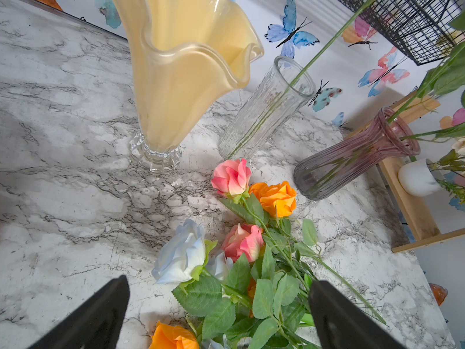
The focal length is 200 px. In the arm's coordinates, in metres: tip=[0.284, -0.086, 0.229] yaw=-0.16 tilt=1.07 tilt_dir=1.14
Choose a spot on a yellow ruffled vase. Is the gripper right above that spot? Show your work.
Yellow ruffled vase: at (178, 76)
Spot straight below the gripper: (148, 297)
Gap right in the image ~ -0.033 m (measured parallel to the ground, though from here the point appears right of the landing spot)
Gap up in the image ~ 0.151 m
Image right, in the arm's axes = (cos(yaw), sin(yaw)) = (cos(-0.16), sin(-0.16)) = (0.987, -0.159)
Image up, in the arm's axes = (-sin(yaw), cos(yaw)) = (0.159, 0.987)
Move = gap right * image right + gap up * image up = -0.033 * (0.987, -0.159) + 0.151 * (0.159, 0.987) = (-0.009, 0.154) m
Target = tip + move = (0.284, -0.086) + (-0.009, 0.154) = (0.275, 0.068) m
Distance to move = sqrt((-0.009)**2 + 0.154**2) = 0.154 m
Lined up (within 0.02 m)? 0.154 >= 0.02, so no
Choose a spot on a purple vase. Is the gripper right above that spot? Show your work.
Purple vase: at (355, 154)
Spot straight below the gripper: (148, 297)
Gap right in the image ~ 0.318 m
Gap up in the image ~ 0.221 m
Image right, in the arm's axes = (cos(yaw), sin(yaw)) = (cos(-0.16), sin(-0.16)) = (0.987, -0.159)
Image up, in the arm's axes = (-sin(yaw), cos(yaw)) = (0.159, 0.987)
Move = gap right * image right + gap up * image up = 0.318 * (0.987, -0.159) + 0.221 * (0.159, 0.987) = (0.349, 0.168) m
Target = tip + move = (0.284, -0.086) + (0.349, 0.168) = (0.633, 0.082) m
Distance to move = sqrt(0.349**2 + 0.168**2) = 0.387 m
Lined up (within 0.02 m)? 0.387 >= 0.02, so no
